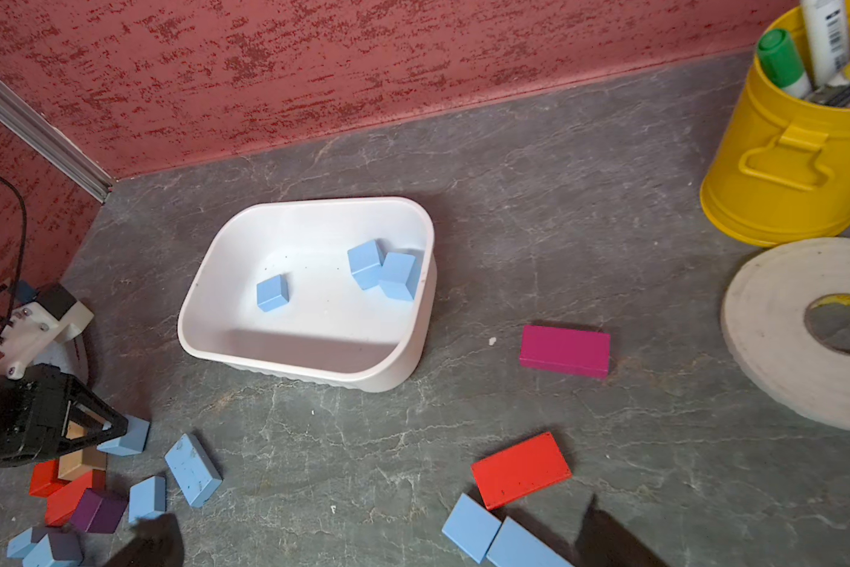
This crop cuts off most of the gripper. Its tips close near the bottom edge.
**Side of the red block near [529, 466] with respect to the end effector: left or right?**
right

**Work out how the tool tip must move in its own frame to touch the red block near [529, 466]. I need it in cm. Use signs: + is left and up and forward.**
-10.4, -12.5, 14.2

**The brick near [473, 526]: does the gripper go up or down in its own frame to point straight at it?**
down

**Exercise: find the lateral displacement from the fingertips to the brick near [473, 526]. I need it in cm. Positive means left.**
-6.5

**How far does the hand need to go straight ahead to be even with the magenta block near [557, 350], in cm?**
19.9

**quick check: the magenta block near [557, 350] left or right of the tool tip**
right

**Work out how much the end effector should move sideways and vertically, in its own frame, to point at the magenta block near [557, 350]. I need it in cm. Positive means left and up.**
-13.5, -7.4

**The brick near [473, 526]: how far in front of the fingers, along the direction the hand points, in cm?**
12.2

